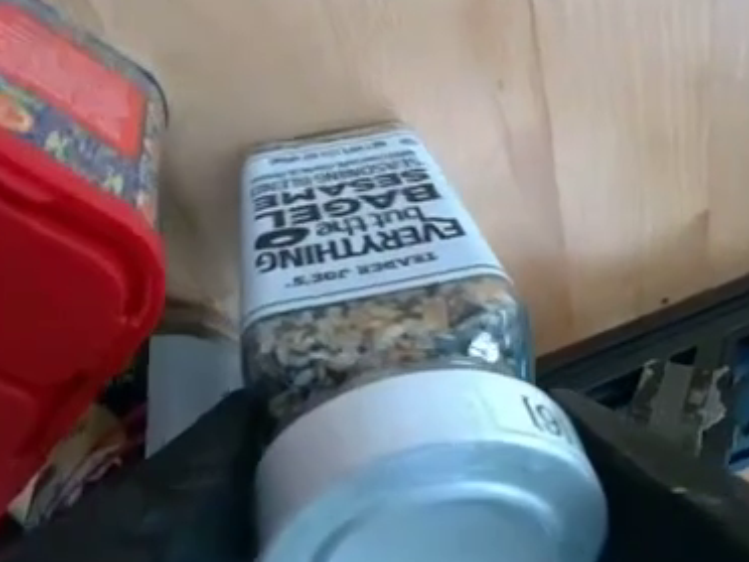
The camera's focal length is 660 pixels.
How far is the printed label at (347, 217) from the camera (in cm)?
11.9
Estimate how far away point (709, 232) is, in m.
0.207
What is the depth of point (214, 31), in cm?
14.8
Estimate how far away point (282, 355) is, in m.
0.093
